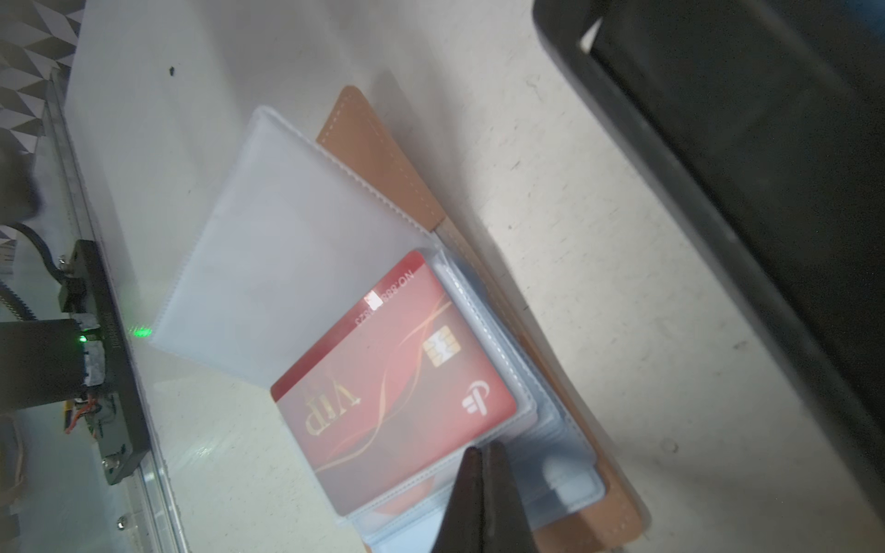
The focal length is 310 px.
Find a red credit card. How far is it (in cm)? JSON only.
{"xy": [394, 390], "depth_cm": 10.2}
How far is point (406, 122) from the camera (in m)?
0.11
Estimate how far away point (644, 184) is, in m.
0.08
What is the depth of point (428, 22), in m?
0.11
